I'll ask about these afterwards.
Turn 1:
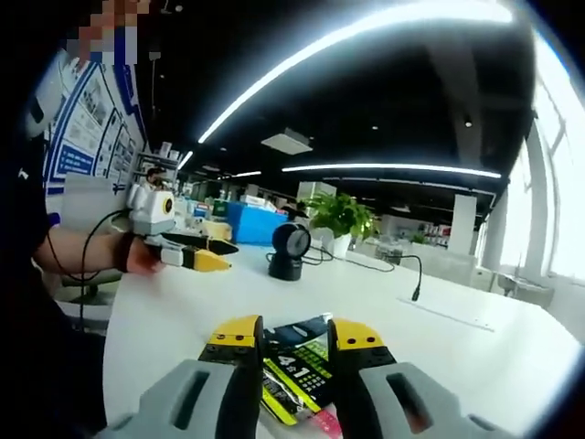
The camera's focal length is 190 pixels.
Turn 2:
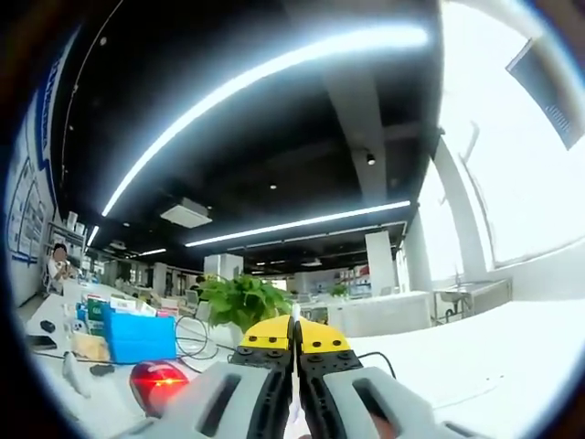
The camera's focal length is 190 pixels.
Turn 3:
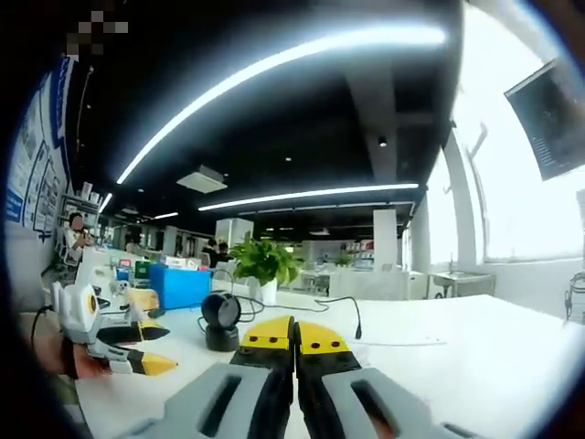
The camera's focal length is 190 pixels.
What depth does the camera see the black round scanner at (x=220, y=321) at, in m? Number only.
0.35
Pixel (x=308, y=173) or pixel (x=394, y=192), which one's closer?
pixel (x=308, y=173)
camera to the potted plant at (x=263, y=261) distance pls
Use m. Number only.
0.86
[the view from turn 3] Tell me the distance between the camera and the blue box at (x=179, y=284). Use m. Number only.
0.56
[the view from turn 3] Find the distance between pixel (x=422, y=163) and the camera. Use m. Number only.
2.99
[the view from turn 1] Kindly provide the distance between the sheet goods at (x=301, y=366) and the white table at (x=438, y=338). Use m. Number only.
0.26
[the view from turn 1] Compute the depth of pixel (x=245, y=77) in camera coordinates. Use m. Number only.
2.21
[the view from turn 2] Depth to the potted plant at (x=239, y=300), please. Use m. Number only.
0.60
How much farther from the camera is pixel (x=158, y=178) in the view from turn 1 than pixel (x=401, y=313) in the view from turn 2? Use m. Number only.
1.86
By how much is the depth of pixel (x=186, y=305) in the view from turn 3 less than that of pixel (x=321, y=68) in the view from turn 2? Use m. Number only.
0.76
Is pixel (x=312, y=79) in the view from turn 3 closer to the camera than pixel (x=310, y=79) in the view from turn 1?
yes
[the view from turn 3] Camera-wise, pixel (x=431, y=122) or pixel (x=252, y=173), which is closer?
pixel (x=431, y=122)
